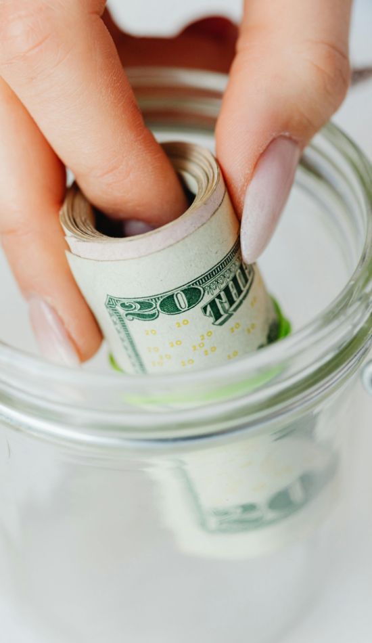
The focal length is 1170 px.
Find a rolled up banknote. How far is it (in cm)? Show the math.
Location: (172, 278)
Edges: (75, 185), (231, 357)
Size in the image = √((231 - 75)² + (357 - 185)²) = 232 px
Physical size ≈ 4.3 cm
Depth = focal length · physical size / size in the image = 1170 · 4.3 / 232 = 21.7 cm
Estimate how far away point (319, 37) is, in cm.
23.8
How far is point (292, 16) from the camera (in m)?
0.24
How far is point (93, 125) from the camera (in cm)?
21.4
